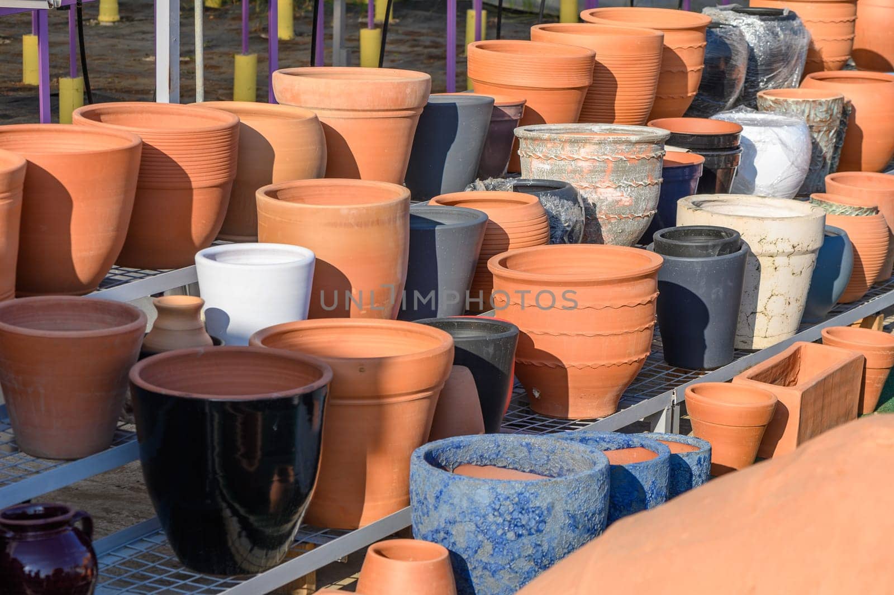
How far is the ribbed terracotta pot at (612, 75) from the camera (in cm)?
710.5
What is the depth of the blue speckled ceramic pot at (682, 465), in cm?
454.7
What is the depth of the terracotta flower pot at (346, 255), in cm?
454.7
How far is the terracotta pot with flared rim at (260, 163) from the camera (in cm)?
497.3
